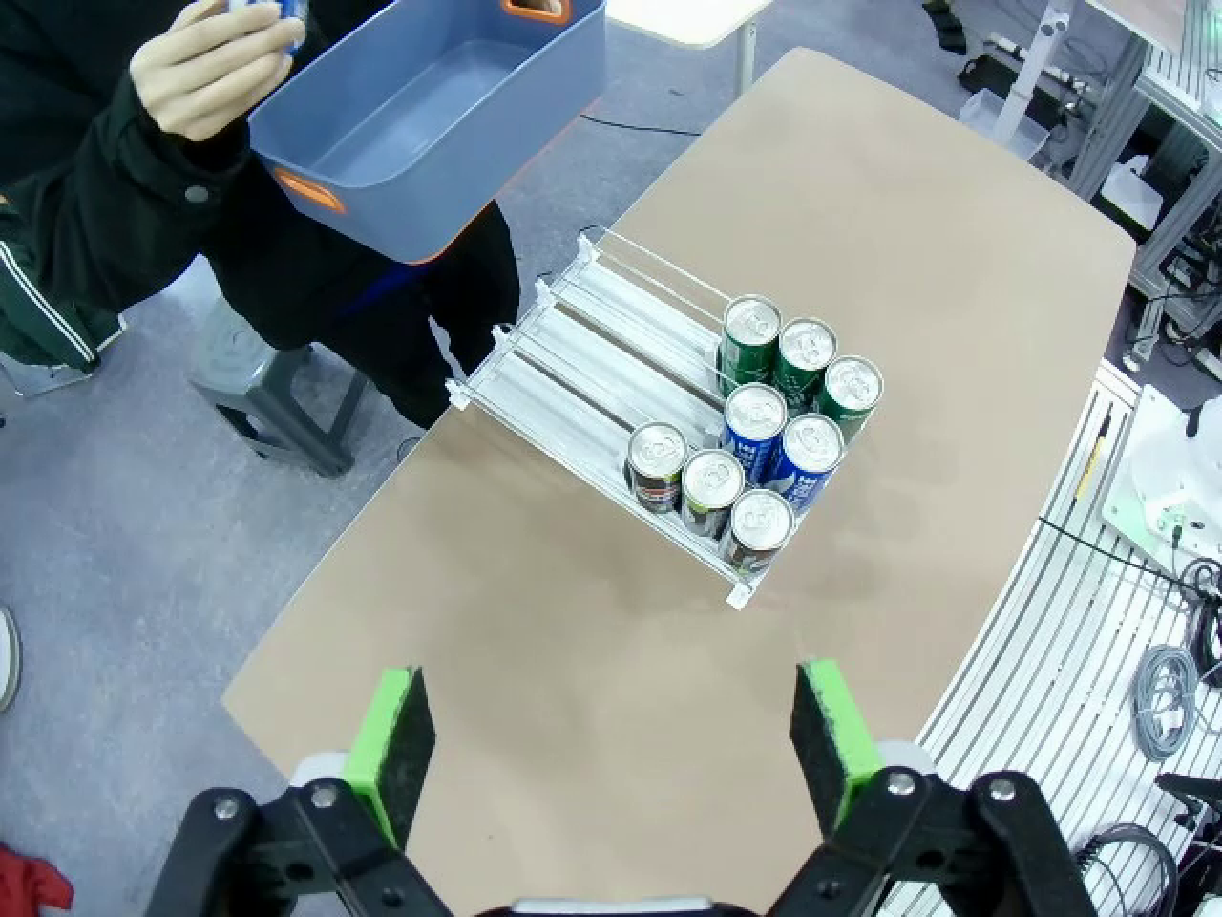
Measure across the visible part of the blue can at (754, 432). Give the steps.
Actual span ≈ 4.5 cm
Endpoints: (725, 429), (780, 436)
Span in pixels = √((780 - 725)² + (436 - 429)²) = 55 px
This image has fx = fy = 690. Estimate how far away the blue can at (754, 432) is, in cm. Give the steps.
Distance from the camera = focal length × actual span / span in pixels = 690 × 4.5 / 55 = 56.5 cm
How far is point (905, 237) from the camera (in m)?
0.766
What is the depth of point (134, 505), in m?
1.705
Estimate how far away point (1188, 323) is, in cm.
147.9
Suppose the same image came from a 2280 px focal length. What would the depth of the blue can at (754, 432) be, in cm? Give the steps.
Distance from the camera = focal length × actual span / span in pixels = 2280 × 4.5 / 55 = 186.5 cm
